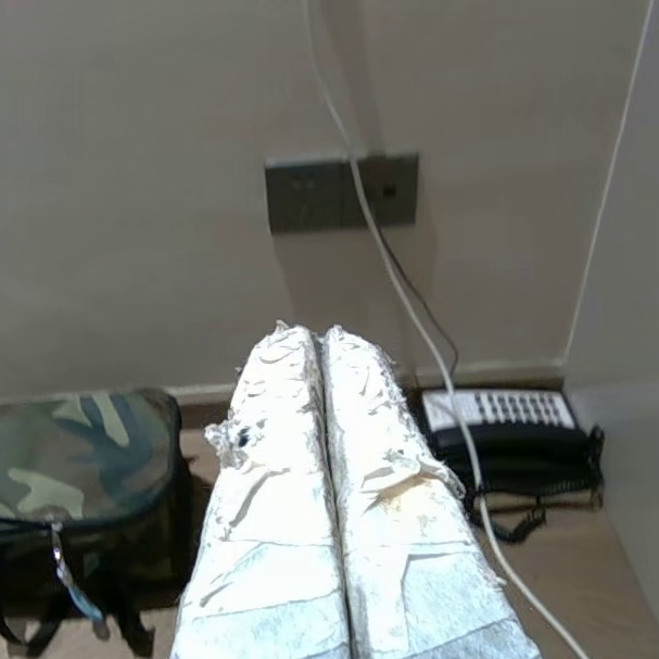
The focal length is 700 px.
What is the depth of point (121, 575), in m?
0.80
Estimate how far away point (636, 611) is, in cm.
77.2
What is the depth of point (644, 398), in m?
0.76
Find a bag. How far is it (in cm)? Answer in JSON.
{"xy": [39, 514], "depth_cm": 75.3}
